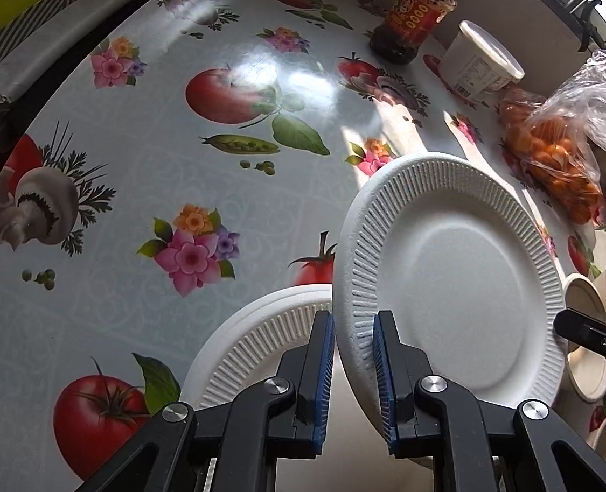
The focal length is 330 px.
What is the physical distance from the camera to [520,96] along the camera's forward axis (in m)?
0.417

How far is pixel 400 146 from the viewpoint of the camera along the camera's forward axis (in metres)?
0.293

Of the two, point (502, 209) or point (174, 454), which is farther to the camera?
point (502, 209)

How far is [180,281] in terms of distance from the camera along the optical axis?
0.181 metres

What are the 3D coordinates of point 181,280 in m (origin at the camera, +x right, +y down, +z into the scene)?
(-0.071, 0.020, 0.181)

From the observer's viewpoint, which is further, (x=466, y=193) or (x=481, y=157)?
(x=481, y=157)

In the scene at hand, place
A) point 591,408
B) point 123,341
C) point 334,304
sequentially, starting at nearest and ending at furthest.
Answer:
point 334,304, point 123,341, point 591,408

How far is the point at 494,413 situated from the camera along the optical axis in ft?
0.222

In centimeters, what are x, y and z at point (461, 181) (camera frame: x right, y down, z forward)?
(9.1, -3.8, 17.3)

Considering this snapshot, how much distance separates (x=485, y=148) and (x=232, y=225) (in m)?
0.334

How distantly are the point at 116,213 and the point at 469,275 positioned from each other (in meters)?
0.211

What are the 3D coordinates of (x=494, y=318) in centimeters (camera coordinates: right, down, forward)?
(10.7, 4.3, 16.2)

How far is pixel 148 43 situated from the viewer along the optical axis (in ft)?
0.768

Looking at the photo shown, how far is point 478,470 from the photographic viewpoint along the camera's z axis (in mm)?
47

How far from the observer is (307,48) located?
0.315 metres

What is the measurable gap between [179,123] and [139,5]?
11.28 inches

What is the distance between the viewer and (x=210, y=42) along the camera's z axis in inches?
10.56

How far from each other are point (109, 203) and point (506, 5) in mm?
680

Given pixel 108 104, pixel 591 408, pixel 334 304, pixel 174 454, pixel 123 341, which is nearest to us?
pixel 174 454

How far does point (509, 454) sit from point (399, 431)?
31mm

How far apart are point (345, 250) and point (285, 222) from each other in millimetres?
94

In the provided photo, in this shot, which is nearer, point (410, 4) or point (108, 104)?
point (108, 104)

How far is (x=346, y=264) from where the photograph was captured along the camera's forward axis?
0.127 m
